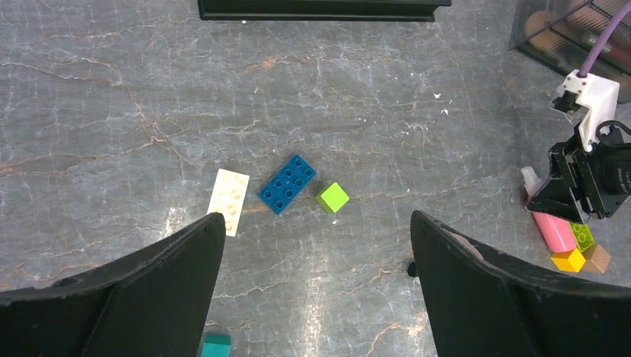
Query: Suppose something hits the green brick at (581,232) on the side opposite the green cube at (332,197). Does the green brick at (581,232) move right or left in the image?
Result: left
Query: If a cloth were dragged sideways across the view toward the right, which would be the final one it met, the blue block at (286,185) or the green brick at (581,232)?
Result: the green brick
